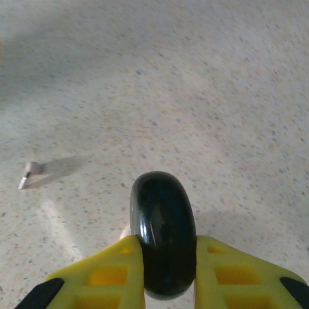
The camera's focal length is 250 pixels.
Looking through the camera, the speckled table at (249, 96) is about 27 centimetres away.
Between the raised black puck at (162, 206) and point (265, 87), the one that comes first in depth is the raised black puck at (162, 206).
Comparing how far point (167, 218) and point (80, 257) are from the camera, the nearer is point (167, 218).
